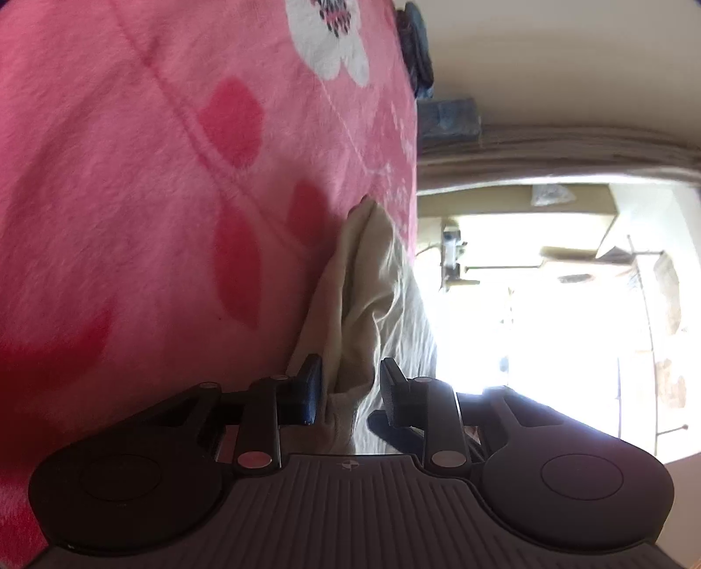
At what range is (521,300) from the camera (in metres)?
2.79

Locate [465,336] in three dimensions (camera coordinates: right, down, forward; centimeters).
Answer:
(105.7, 45.3, 292.2)

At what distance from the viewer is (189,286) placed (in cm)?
11.0

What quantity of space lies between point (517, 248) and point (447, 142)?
3.172 ft

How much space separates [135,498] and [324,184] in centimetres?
21.7

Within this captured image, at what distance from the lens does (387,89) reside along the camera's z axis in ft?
1.37

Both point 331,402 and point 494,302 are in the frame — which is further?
point 494,302

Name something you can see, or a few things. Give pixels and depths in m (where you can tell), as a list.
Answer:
- cream cloth [364, 285]: 0.196 m
- bright window [548, 307]

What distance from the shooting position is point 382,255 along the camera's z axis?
215mm

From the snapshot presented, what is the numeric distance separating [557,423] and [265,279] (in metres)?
0.14

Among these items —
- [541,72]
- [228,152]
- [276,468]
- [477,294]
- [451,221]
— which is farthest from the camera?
[477,294]

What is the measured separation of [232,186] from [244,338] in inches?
2.70

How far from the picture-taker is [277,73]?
0.16 meters

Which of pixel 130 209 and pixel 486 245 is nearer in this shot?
pixel 130 209

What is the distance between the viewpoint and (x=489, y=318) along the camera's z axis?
9.540ft

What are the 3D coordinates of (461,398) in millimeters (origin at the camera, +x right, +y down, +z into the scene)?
(33, 34, 93)

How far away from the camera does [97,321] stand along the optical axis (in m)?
0.07

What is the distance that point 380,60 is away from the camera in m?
0.40
